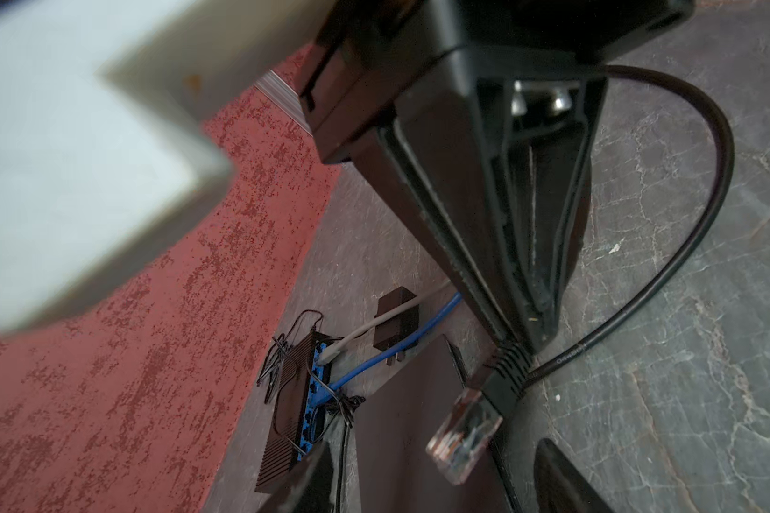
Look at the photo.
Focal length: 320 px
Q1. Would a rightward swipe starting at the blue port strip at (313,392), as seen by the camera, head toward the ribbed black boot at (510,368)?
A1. yes

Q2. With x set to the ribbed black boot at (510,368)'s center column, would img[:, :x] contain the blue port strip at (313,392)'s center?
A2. yes

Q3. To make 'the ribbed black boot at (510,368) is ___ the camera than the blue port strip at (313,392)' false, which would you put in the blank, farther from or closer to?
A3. farther from

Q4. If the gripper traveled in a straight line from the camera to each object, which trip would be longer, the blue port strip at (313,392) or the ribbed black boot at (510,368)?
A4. the blue port strip

